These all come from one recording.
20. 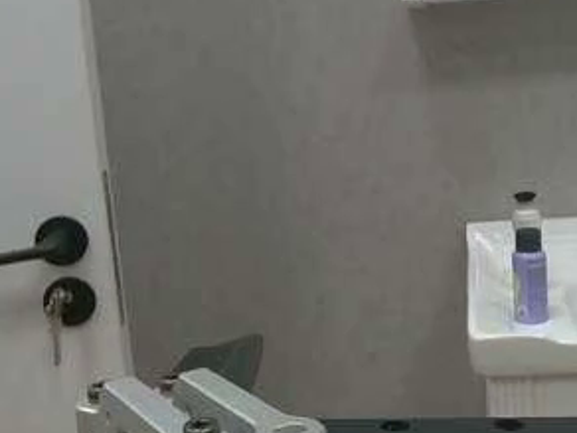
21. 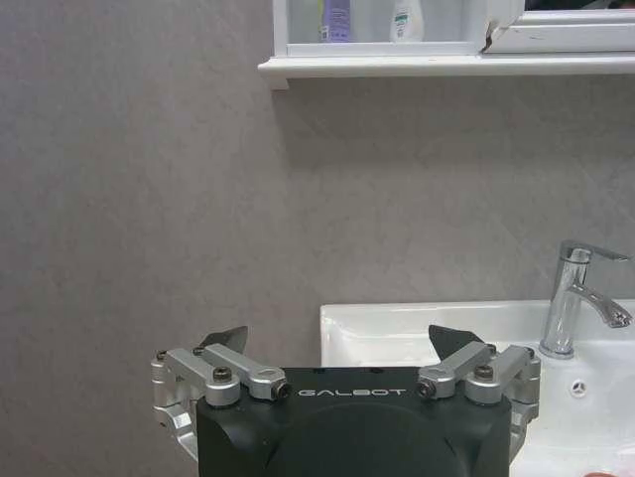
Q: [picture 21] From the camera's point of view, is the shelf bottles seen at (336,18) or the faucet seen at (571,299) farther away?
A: faucet
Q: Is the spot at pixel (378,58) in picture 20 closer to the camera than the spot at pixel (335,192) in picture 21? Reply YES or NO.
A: NO.
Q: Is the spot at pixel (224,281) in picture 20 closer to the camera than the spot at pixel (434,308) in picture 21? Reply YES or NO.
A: NO.
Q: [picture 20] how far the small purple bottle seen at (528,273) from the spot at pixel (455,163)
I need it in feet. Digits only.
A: 1.2
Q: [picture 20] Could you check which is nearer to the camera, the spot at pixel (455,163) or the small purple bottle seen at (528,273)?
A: small purple bottle seen at (528,273)
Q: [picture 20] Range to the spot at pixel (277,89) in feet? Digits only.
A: 4.4
